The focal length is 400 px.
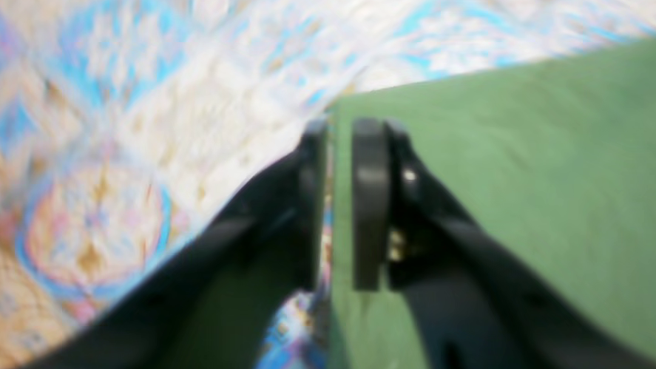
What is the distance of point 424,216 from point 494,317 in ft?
0.09

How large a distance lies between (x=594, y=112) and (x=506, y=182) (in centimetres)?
9.6

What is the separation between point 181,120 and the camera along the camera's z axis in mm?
277

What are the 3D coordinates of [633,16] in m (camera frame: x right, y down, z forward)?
(0.248, -0.136, 0.304)

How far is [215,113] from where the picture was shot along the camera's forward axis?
279 millimetres

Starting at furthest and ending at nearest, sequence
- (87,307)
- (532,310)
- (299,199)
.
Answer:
1. (87,307)
2. (299,199)
3. (532,310)

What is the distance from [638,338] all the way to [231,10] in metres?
0.36

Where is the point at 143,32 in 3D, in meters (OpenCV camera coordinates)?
(-0.133, -0.110, 0.295)

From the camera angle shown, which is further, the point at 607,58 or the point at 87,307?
the point at 607,58

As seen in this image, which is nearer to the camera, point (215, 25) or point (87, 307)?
point (87, 307)

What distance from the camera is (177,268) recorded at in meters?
0.07

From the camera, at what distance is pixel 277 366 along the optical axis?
0.788ft

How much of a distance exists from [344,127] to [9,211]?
0.21 metres

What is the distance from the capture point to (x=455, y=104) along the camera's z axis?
285 millimetres

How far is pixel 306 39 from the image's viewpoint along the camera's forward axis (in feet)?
0.97

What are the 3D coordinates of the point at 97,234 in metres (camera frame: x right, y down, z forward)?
(-0.140, 0.030, 0.255)

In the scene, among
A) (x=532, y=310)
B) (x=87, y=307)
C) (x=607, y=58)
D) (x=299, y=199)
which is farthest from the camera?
(x=607, y=58)

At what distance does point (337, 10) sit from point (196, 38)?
0.348ft

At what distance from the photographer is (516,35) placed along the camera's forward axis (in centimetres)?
29.8

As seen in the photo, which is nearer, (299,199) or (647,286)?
(299,199)

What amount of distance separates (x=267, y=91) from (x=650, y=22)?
31.1cm

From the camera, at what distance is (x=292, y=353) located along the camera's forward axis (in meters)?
0.24

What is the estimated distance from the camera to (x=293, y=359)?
0.24 meters
